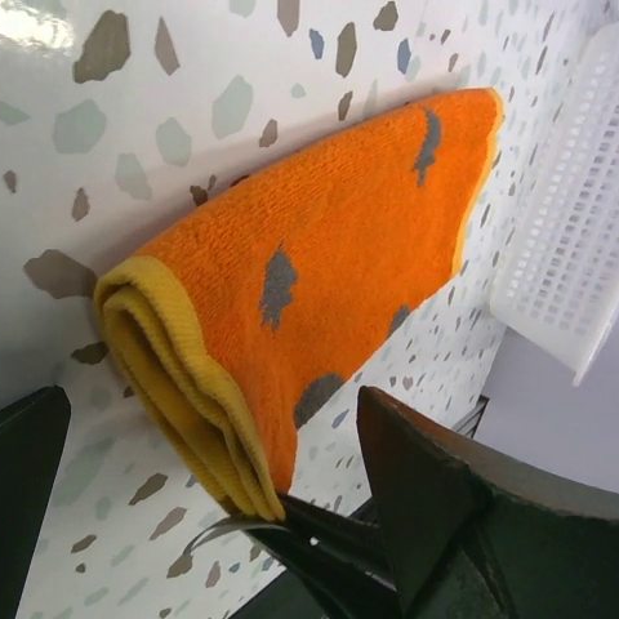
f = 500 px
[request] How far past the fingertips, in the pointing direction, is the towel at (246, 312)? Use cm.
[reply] approx. 3.5 cm
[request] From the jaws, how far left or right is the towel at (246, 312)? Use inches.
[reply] right by 0.5 in
